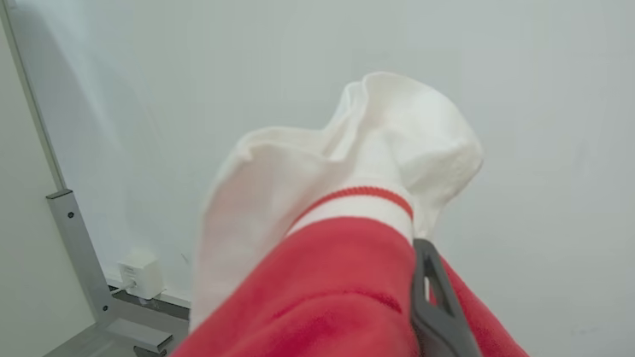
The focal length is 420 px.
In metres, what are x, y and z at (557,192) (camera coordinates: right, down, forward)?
(0.314, 0.015, 0.506)

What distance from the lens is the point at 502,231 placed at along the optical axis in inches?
22.22

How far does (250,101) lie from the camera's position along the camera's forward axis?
0.746 meters

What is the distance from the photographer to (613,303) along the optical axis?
50.1cm

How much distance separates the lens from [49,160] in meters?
0.873

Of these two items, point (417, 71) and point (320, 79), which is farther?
point (320, 79)

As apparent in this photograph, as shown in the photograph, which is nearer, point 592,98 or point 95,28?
point 592,98

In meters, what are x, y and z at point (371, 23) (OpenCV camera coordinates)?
(0.074, -0.210, 0.588)

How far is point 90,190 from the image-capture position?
109.8 cm

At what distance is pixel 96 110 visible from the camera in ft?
3.211

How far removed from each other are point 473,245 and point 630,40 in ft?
1.089

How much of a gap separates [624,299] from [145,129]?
2.939ft

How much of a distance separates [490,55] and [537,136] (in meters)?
0.119

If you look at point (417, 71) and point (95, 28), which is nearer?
point (417, 71)

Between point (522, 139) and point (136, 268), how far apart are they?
0.876m

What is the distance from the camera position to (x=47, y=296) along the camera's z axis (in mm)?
876

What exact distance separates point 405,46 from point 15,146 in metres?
0.691

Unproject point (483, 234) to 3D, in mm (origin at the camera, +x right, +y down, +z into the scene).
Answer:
(242, 81, 582)

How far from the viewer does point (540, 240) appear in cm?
53.7

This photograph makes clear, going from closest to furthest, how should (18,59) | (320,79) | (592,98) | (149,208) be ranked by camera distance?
(592,98), (320,79), (18,59), (149,208)

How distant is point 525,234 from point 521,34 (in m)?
0.265

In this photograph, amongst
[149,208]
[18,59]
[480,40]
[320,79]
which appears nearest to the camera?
[480,40]

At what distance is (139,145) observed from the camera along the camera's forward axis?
941 mm
